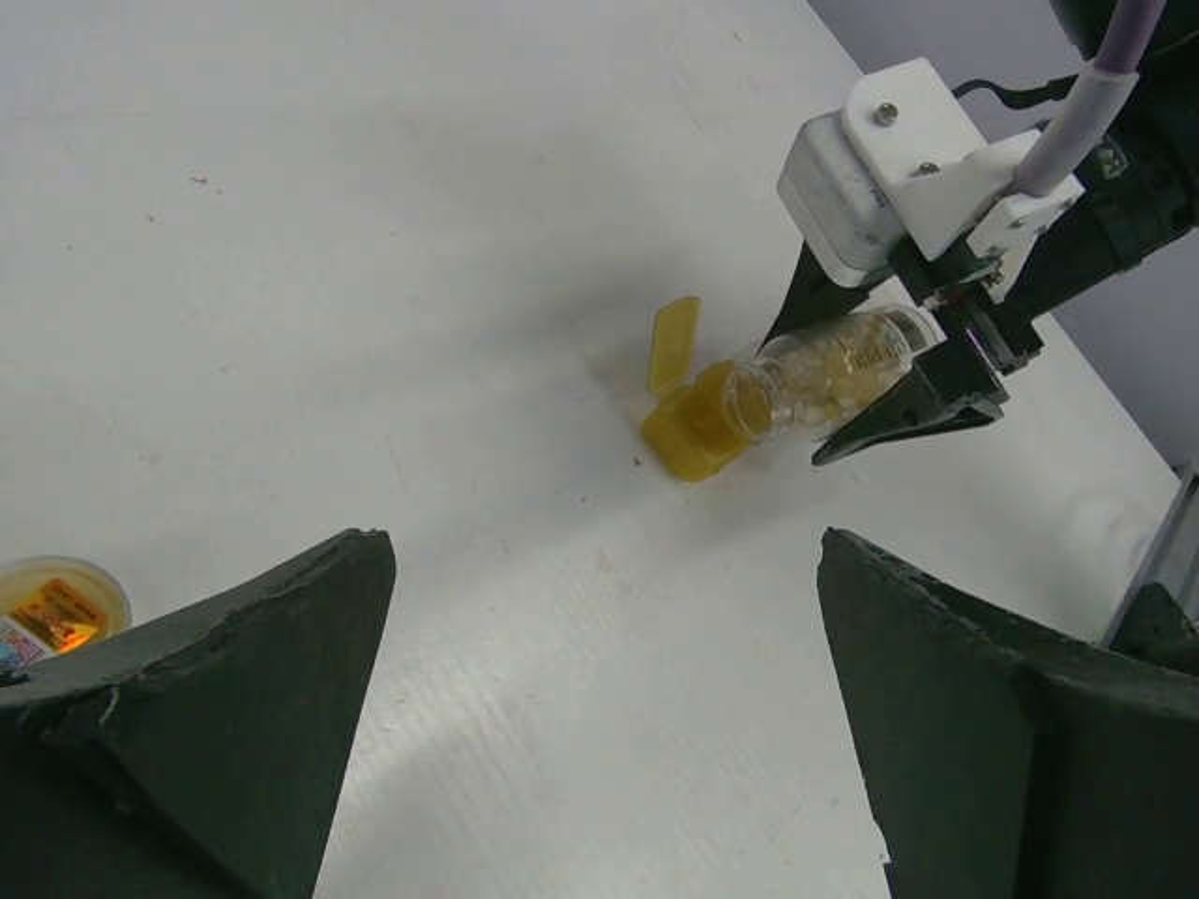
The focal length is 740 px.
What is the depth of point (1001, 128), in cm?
63.8
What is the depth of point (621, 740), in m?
0.26
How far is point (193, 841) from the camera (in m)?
0.08
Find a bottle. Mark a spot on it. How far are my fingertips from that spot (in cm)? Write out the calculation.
Where the fingertips would meet: pixel (600, 545), depth ≈ 14.9 cm
Bottle: pixel (821, 373), depth ≈ 30.7 cm
Forward = object depth − fingertip depth = 30.7 − 14.9 = 15.8 cm
Right of the fingertips ≈ 9.2 cm
Down from the fingertips ≈ -5.3 cm
Distance = √(forward² + right² + down²) = √(15.8² + 9.2² + (-5.3)²) = 19.0 cm
